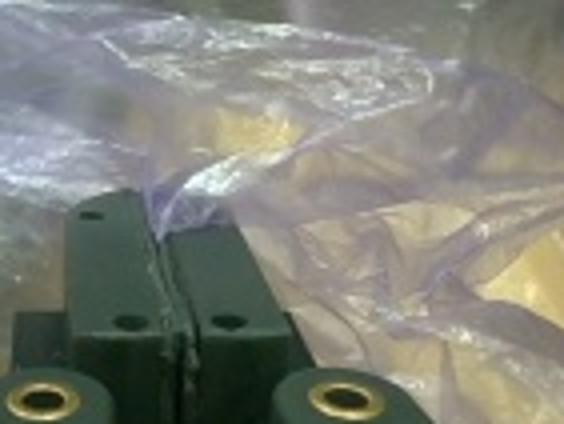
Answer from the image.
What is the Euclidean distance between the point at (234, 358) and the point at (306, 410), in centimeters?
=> Roughly 1.1 cm.
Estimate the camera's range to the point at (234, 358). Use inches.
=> I'd estimate 3.3 in.
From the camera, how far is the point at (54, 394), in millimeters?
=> The point at (54, 394) sits about 73 mm away.
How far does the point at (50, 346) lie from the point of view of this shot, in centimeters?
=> Somewhere near 8.6 cm.
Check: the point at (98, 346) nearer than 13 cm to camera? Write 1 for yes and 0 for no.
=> 1
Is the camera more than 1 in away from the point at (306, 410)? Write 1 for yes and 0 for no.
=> 1
